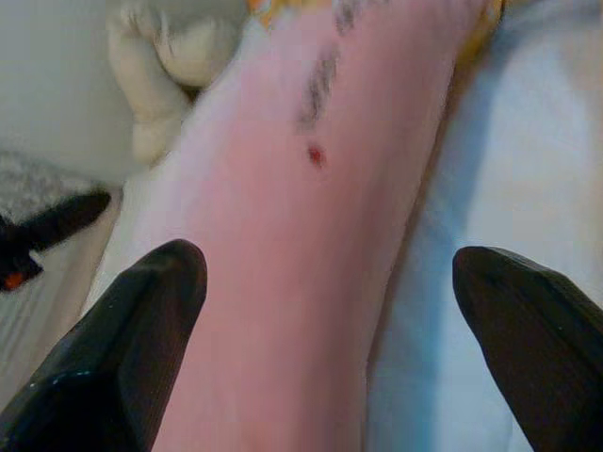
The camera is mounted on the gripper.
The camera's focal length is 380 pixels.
Estimate the real-world distance between the cream plush located at (174, 47) and the pillow located at (301, 235). 102 centimetres
Which is nearest the camera out of the pillow located at (301, 235) and pixel (567, 366)? pixel (567, 366)
What is the distance between the camera and pixel (559, 243)? 19 centimetres
Report the depth value at pixel (464, 232). 23 centimetres
